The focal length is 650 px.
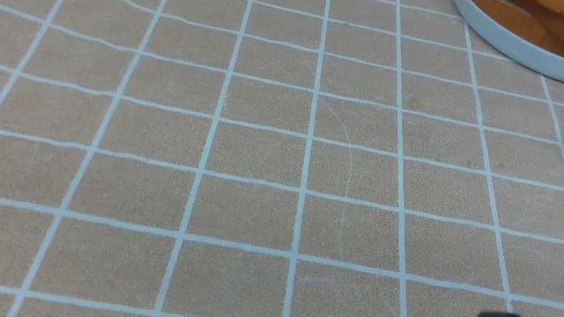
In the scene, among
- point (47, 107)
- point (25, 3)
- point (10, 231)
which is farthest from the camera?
point (25, 3)

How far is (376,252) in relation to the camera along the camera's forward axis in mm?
268

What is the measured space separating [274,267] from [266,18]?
195 mm

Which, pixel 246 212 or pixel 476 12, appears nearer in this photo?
pixel 246 212

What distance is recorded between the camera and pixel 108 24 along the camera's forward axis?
1.182 feet

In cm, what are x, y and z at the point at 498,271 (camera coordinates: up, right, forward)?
(-4.8, 9.3, 27.4)

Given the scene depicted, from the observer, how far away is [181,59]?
349 millimetres

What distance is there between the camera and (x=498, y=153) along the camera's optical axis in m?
0.340

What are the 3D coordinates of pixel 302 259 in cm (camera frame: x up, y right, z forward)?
(-4.0, 0.8, 25.7)

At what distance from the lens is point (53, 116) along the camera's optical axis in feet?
0.961

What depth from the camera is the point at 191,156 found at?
0.954 ft

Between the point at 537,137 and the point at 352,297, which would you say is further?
the point at 537,137

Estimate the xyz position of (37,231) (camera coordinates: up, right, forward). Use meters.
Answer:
(-0.027, -0.088, 0.243)

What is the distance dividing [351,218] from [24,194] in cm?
13.0

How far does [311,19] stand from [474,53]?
0.107 m

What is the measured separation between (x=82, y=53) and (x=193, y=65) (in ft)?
0.178

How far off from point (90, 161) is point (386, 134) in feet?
0.477

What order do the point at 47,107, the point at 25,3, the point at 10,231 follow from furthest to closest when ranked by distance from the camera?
the point at 25,3 > the point at 47,107 > the point at 10,231

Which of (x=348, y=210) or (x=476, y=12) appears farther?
(x=476, y=12)

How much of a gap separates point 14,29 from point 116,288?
0.170 meters

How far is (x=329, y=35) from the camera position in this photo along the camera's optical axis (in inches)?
15.73

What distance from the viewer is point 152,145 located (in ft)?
0.954

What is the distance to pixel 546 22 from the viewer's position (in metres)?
0.416
